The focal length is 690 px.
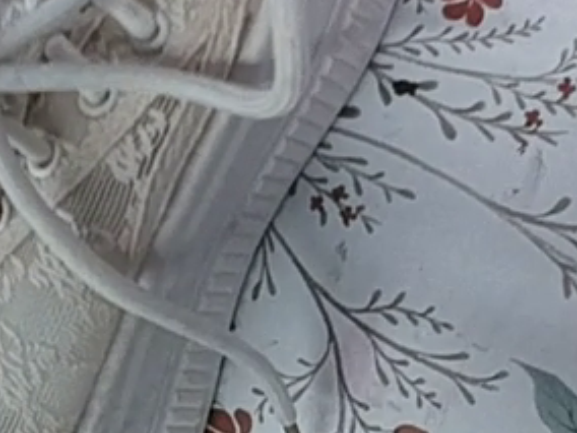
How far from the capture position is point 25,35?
0.380 feet

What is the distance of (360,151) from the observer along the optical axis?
16.2 cm

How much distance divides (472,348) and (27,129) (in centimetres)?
10.3

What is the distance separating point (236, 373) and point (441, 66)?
90 millimetres

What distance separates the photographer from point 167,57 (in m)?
0.13

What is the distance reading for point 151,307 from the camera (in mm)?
127

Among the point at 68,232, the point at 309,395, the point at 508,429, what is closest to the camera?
the point at 68,232

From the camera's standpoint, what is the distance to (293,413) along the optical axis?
0.501ft

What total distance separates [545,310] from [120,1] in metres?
0.11

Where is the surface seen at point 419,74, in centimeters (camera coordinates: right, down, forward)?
(3.1, -3.2, 15.6)

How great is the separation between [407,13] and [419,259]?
0.188 feet

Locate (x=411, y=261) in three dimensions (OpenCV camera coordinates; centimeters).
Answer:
(2.8, 1.0, 15.5)

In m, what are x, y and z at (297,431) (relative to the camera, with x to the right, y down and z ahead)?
(0.003, 0.049, 0.155)

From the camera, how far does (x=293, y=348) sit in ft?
0.55

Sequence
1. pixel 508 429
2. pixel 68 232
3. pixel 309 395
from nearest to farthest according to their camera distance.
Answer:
1. pixel 68 232
2. pixel 508 429
3. pixel 309 395

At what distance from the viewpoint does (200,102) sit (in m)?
0.12

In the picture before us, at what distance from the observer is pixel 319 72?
0.15 metres

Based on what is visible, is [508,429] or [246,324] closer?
[508,429]

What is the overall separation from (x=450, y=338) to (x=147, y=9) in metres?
0.09

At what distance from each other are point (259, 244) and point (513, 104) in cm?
7.0

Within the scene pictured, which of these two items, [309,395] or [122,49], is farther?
[309,395]

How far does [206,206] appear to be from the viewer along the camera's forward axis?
138 mm

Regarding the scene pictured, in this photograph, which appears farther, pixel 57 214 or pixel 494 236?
pixel 494 236
